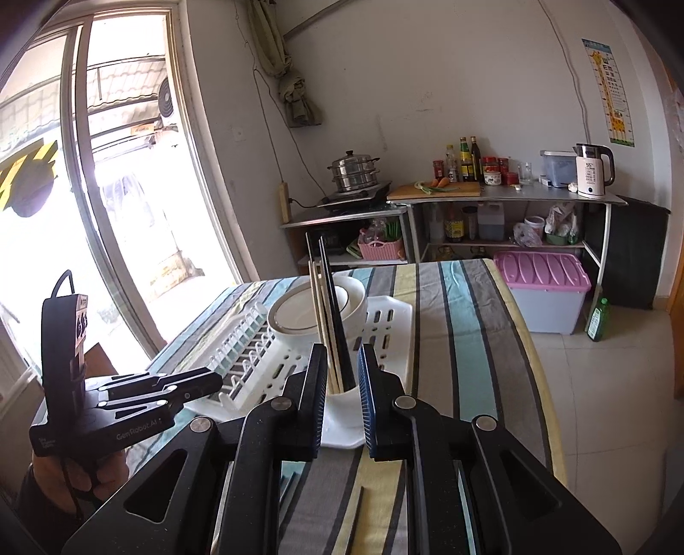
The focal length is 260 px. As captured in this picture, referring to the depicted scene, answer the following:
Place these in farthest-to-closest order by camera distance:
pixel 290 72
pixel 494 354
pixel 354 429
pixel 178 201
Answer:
pixel 178 201, pixel 290 72, pixel 494 354, pixel 354 429

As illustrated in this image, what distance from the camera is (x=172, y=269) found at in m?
3.260

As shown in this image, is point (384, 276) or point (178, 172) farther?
point (178, 172)

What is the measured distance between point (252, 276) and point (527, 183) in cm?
157.4

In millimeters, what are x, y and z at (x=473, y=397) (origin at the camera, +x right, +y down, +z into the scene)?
(158, 131, 262)

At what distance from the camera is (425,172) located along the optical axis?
1.406m

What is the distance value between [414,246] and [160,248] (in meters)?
3.019

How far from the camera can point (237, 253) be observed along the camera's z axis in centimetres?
133.7

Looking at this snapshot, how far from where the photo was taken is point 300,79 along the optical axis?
1294mm

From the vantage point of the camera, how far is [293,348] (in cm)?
35.7

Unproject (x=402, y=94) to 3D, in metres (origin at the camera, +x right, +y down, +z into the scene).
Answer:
(0.369, -1.132, 1.212)

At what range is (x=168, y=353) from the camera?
513 millimetres

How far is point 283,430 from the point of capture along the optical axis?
0.070 metres

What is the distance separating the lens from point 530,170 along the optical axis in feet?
3.323

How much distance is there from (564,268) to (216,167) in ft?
6.001

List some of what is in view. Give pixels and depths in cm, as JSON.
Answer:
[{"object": "pink bin", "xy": [542, 277], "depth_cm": 98.6}, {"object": "dark chopstick", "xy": [357, 512], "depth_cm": 18.0}]

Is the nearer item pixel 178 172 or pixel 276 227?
pixel 276 227

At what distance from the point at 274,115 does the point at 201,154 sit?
0.550 meters
